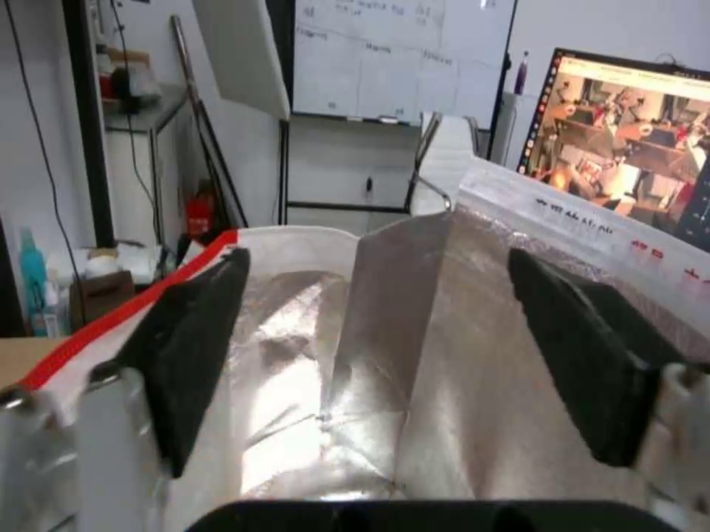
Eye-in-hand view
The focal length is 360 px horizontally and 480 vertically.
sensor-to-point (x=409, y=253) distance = 321 millimetres
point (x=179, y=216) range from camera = 2188 millimetres
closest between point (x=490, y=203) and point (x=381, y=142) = point (x=490, y=203)
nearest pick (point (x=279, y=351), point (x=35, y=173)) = point (x=279, y=351)
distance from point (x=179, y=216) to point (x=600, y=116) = 2124 millimetres
